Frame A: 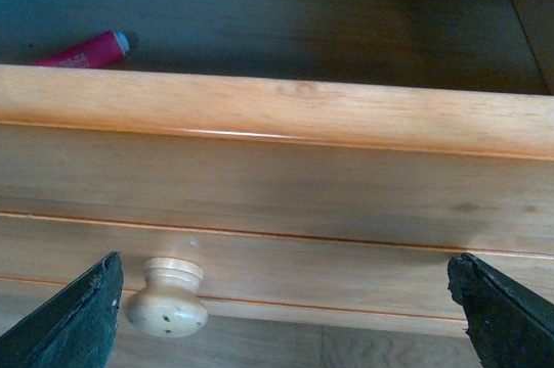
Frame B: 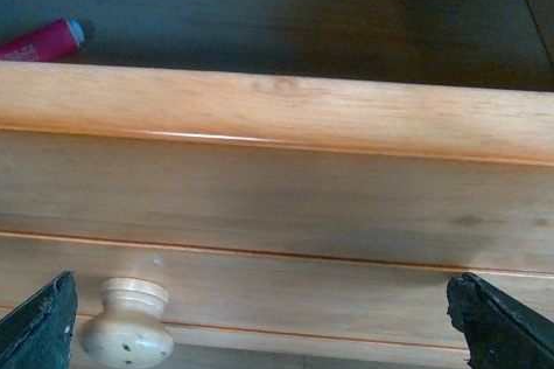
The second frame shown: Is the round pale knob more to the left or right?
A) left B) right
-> A
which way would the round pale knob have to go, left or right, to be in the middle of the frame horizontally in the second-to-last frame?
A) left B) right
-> B
